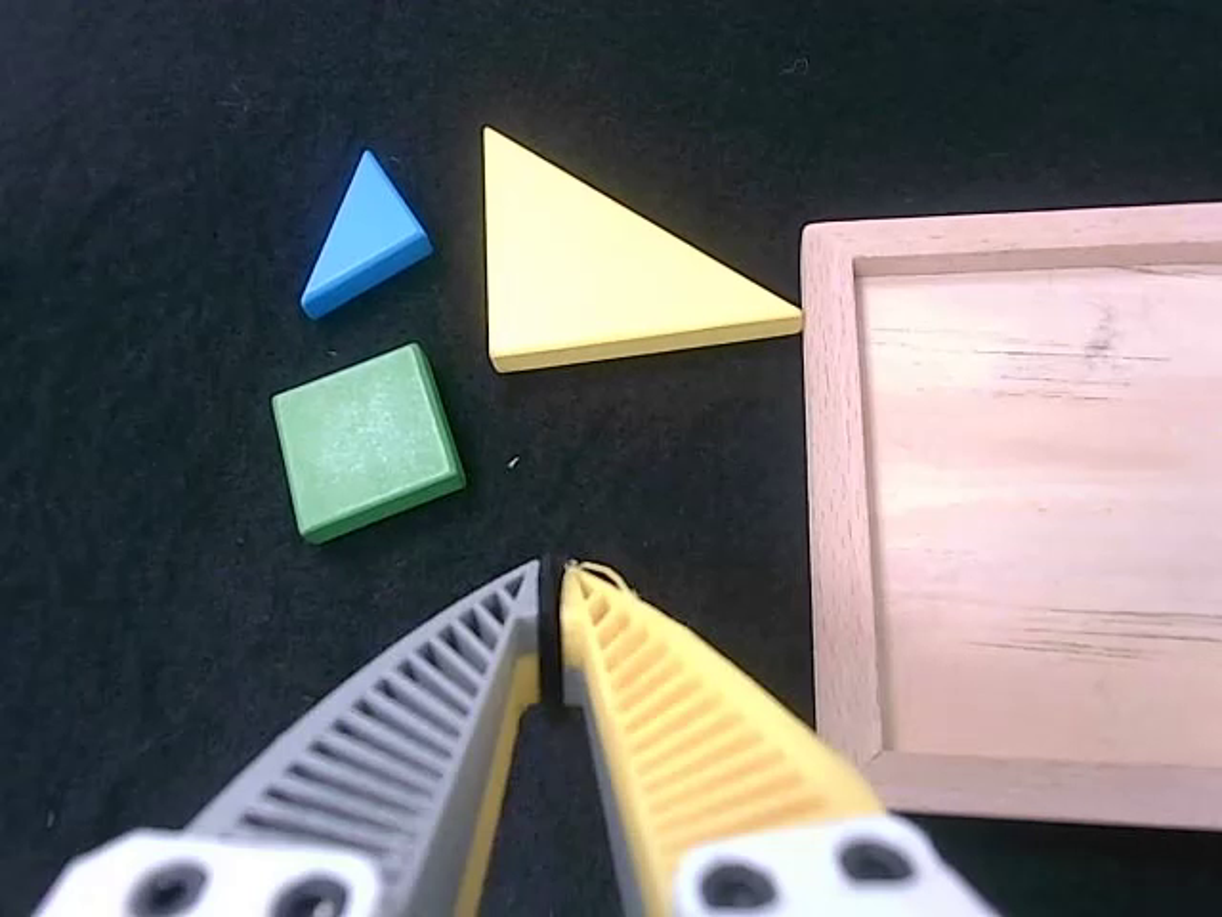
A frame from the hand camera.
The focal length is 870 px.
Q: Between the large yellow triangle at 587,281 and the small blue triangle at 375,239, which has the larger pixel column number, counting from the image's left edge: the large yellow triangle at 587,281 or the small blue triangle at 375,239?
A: the large yellow triangle
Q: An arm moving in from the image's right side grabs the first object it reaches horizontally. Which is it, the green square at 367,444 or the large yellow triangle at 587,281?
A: the large yellow triangle
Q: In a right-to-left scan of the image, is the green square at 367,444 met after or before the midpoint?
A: after
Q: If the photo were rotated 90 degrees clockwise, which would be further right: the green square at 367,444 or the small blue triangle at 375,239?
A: the small blue triangle
